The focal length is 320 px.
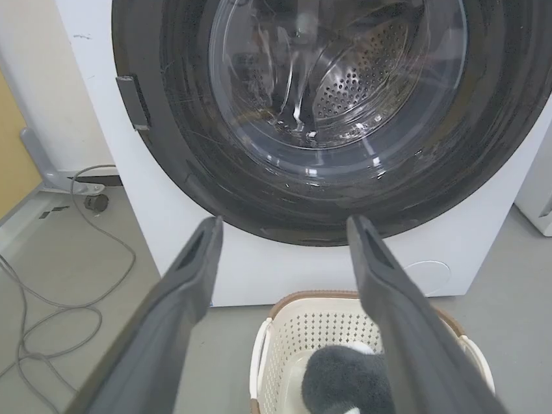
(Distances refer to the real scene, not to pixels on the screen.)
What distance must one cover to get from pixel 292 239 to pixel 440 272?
31.8 centimetres

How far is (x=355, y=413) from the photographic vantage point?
42.1 cm

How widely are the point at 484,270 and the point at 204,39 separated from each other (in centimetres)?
76.0

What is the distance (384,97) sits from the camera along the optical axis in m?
0.436

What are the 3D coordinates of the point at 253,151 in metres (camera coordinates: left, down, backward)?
(0.033, -0.080, -0.458)

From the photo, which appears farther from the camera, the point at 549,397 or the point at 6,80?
the point at 6,80

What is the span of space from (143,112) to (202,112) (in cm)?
6.9

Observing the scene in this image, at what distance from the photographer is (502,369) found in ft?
1.788

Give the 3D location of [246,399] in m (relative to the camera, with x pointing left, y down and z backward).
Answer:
(0.053, 0.332, -0.544)

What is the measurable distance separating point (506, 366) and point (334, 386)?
1.165ft

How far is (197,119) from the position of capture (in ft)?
1.317

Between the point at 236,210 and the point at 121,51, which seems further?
the point at 236,210

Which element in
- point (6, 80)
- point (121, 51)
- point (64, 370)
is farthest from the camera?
point (6, 80)

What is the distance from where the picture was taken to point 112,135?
0.427m

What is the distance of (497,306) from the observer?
0.649m

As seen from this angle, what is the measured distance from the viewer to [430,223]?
1.700 ft

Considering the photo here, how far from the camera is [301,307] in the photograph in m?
0.532

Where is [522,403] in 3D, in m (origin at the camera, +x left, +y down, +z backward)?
(-0.415, 0.334, -0.497)

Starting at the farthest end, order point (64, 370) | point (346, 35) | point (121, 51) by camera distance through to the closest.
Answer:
point (64, 370) > point (346, 35) > point (121, 51)

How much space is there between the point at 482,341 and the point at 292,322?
38.1 centimetres

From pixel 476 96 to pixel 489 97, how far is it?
1.4 centimetres

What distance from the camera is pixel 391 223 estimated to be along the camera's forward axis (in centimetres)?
46.0

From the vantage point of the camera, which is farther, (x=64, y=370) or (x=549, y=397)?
(x=64, y=370)
